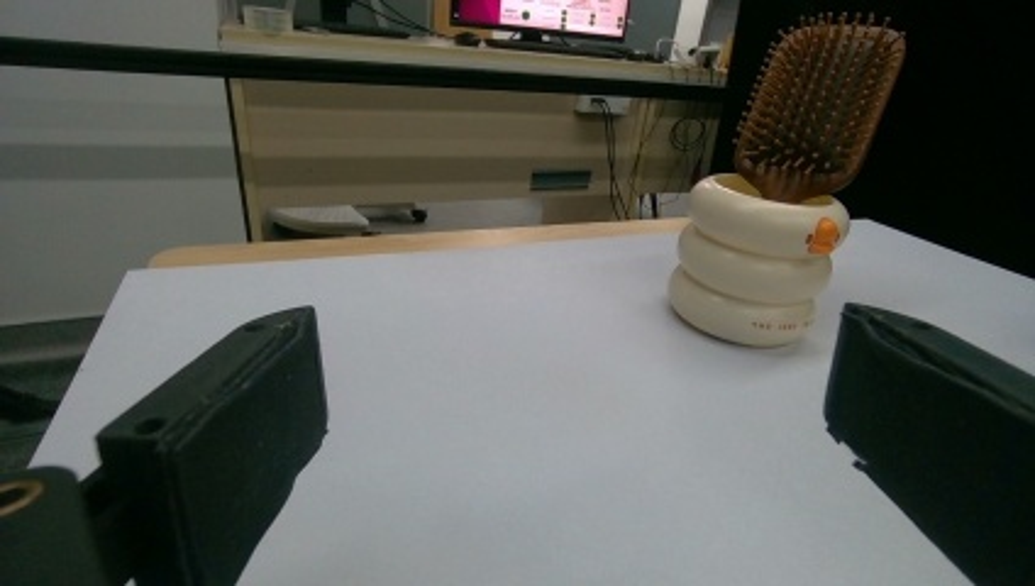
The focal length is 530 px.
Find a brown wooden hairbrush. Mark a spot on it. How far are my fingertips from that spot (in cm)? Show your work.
Where the fingertips would meet: pixel (563, 328), depth ≈ 11.4 cm
Brown wooden hairbrush: pixel (831, 67), depth ≈ 35.0 cm
Ahead = object depth − fingertip depth = 35.0 − 11.4 = 23.6 cm
Right of the fingertips ≈ 19.9 cm
Down from the fingertips ≈ -15.8 cm
Total distance = √(ahead² + right² + down²) = √(23.6² + 19.9² + (-15.8)²) = 34.7 cm
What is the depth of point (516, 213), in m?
1.728
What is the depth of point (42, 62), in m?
0.828
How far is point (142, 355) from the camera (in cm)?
29.1
